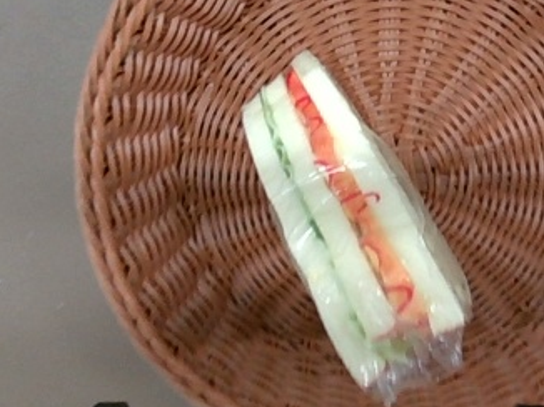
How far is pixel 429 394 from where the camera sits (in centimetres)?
33.9

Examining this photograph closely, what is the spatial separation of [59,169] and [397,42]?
0.634ft

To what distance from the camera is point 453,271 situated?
0.807 ft

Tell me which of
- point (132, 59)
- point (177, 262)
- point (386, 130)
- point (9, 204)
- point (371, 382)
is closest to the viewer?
point (371, 382)

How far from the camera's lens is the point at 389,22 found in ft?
1.024

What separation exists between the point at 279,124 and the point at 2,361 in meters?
0.230

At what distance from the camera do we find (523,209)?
321 millimetres

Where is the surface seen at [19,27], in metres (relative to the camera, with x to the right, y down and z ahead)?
(-0.127, -0.090, 0.355)

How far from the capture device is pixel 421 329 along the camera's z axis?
0.228 m

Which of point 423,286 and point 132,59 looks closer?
point 423,286

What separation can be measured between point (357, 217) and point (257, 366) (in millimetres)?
130

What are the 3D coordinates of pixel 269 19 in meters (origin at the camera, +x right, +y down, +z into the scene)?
(0.000, -0.090, 0.321)

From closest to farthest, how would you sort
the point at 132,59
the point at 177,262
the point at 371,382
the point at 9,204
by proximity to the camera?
the point at 371,382
the point at 132,59
the point at 177,262
the point at 9,204

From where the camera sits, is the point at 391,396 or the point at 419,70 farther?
the point at 419,70

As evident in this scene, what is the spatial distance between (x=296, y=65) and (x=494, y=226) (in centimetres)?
13.1

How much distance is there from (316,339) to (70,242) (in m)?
0.146

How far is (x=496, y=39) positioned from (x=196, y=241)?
0.613 feet

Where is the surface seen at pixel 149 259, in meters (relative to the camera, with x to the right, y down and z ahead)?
(-0.059, 0.028, 0.331)

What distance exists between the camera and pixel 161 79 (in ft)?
1.041

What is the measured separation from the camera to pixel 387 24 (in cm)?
31.2

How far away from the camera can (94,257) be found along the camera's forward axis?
31.8cm

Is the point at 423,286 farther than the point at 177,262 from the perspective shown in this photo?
No

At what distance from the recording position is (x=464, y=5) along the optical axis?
0.303 meters
